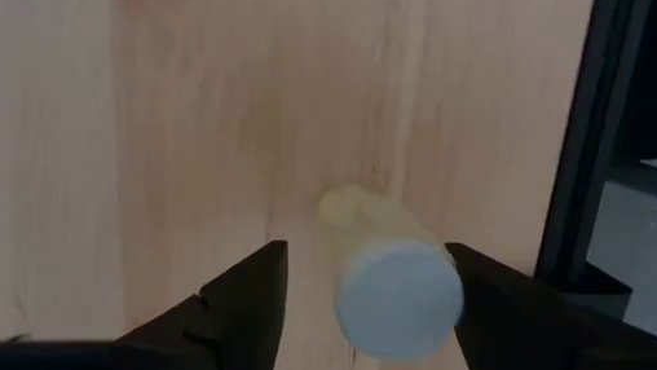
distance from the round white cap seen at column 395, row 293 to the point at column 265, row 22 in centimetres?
About 9.6 cm apart.
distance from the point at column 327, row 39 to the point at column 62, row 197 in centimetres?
About 10.1 cm apart.
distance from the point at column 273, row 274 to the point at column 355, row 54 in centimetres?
About 8.6 cm apart.
